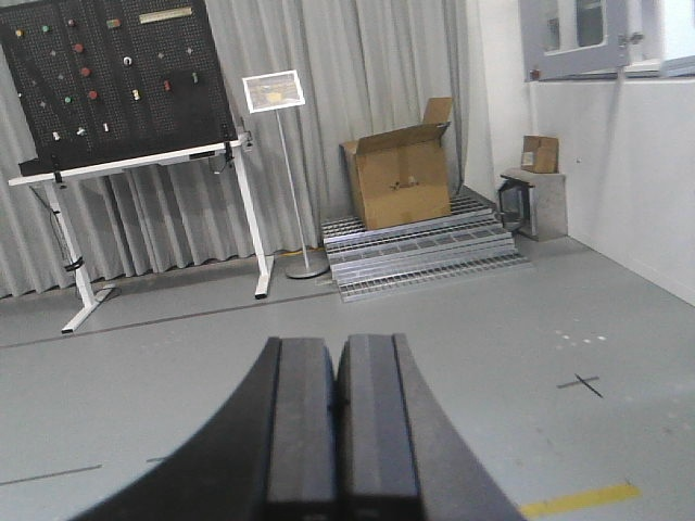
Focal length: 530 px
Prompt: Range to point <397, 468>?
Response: The depth of point <397, 468> is 3.2 inches.

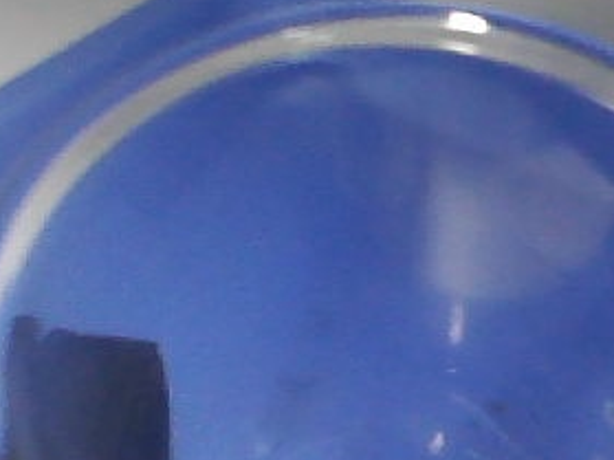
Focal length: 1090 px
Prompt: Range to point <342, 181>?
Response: The depth of point <342, 181> is 4.6 inches.

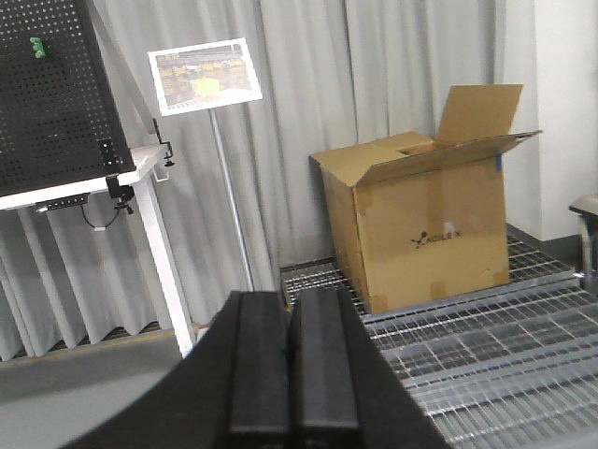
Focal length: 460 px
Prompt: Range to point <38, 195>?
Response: The depth of point <38, 195> is 46.0 inches.

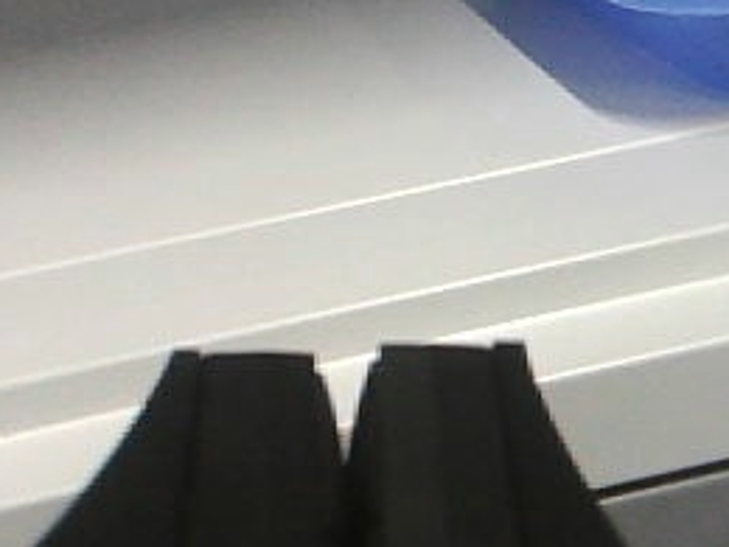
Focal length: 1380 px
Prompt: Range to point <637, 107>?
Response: The depth of point <637, 107> is 13.7 inches.

